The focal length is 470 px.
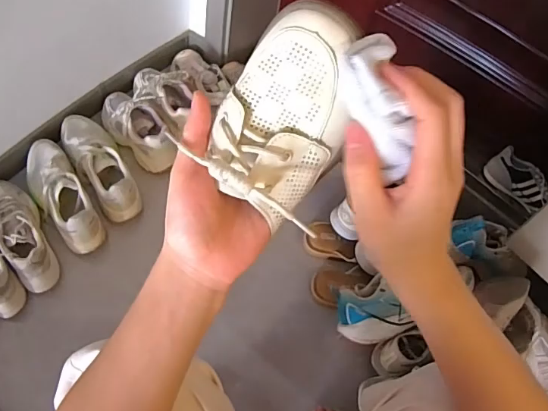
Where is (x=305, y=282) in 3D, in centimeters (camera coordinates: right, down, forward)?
(5.9, 14.8, 88.6)

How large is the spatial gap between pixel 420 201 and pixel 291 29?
0.13 metres

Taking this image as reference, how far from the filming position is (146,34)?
38.60 inches

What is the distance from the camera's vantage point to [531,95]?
88.6 centimetres

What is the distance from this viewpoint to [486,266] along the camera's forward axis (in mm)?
922

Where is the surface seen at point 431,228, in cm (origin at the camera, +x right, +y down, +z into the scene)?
(9.6, 1.5, 27.5)

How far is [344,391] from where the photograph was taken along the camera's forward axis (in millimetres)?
779

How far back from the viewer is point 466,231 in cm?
81.5

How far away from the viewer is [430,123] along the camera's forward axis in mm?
259

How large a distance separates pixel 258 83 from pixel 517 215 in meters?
0.98

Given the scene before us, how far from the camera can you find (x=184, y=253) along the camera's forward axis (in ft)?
1.02

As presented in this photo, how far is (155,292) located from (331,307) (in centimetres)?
59.8

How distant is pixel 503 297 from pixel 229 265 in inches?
24.75

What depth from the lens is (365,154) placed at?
27.3 centimetres

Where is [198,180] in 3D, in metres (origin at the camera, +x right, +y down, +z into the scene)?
(-0.049, -0.016, 0.305)

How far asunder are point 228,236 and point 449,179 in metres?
0.15

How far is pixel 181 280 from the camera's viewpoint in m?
0.31

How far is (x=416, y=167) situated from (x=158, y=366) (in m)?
0.22
